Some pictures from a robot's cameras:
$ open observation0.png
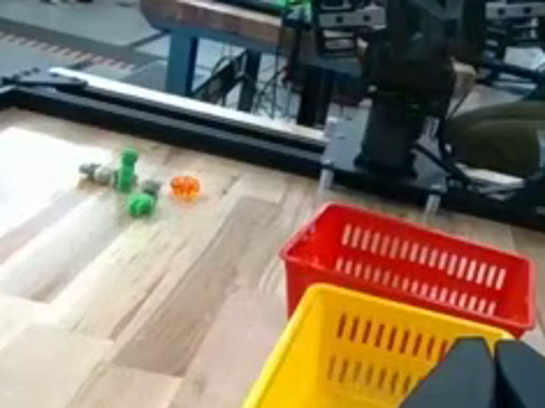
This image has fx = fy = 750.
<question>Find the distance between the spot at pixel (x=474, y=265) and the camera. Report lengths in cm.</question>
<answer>51.1 cm</answer>
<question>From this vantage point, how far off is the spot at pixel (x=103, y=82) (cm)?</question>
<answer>88.4 cm</answer>
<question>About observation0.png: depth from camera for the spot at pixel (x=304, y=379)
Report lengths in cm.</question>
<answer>39.9 cm</answer>
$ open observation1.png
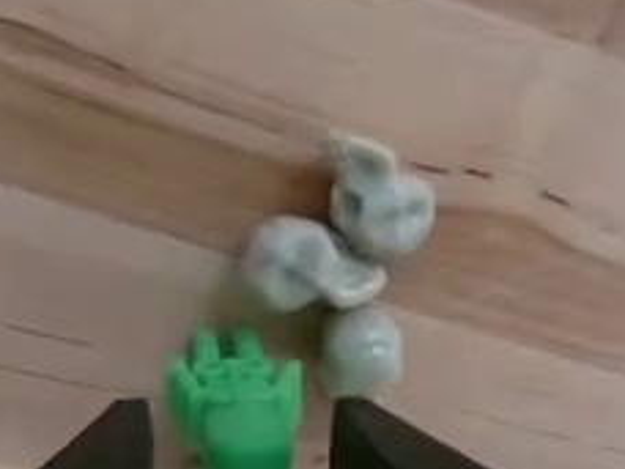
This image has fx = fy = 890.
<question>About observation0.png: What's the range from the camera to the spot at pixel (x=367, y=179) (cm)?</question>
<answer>74.7 cm</answer>
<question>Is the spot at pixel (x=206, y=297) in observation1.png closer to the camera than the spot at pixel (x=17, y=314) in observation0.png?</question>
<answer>Yes</answer>
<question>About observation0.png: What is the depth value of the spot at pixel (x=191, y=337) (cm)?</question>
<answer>45.6 cm</answer>
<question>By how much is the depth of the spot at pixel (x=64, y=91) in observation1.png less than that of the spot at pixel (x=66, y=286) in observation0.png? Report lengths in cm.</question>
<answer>37.1 cm</answer>
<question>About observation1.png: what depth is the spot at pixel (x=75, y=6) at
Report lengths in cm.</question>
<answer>11.7 cm</answer>
